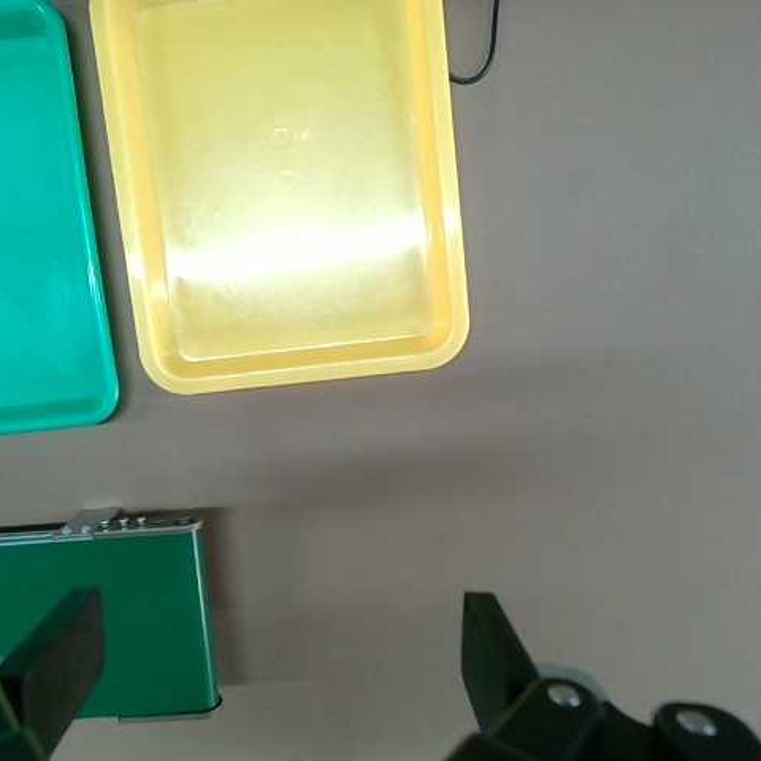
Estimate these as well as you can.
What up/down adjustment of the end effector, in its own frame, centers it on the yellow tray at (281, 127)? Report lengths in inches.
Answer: up by 8.9 in
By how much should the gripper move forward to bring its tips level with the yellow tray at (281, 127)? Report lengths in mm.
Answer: 360 mm
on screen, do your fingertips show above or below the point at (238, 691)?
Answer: above
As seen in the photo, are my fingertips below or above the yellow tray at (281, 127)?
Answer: below
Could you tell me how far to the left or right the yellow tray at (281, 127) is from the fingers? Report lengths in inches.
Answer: left by 1.0 in
